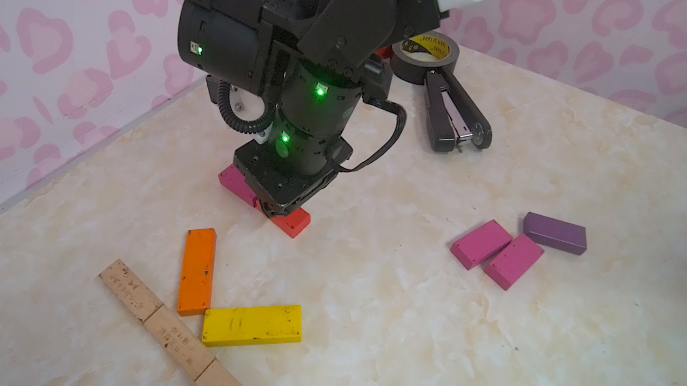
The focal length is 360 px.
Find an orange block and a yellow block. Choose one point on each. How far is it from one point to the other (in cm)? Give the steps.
Orange block: pixel (197, 272), depth ≈ 36.2 cm
Yellow block: pixel (250, 324), depth ≈ 33.0 cm
Difference across the image ≈ 7.2 cm
Depth difference = 36.2 - 33.0 = 3.2 cm
Straight-line distance = √(difference across the image² + depth difference²) = √(7.2² + 3.2²) = 7.9 cm
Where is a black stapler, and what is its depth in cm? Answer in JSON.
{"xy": [455, 115], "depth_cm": 48.5}
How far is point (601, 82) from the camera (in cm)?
58.5
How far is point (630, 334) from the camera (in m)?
0.340
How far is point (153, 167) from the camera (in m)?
0.464
